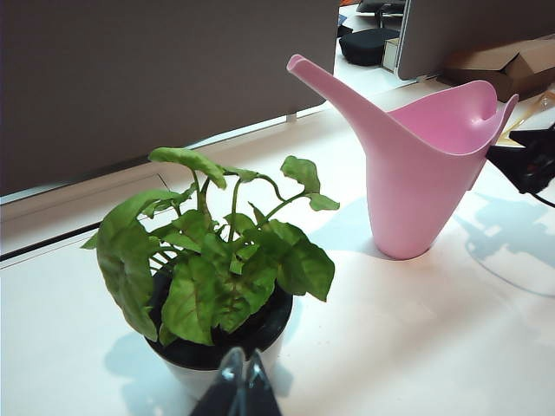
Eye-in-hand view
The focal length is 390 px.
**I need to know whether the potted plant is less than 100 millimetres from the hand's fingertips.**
No

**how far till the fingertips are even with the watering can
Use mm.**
About 318 millimetres

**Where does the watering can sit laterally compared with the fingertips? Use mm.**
149 millimetres to the right

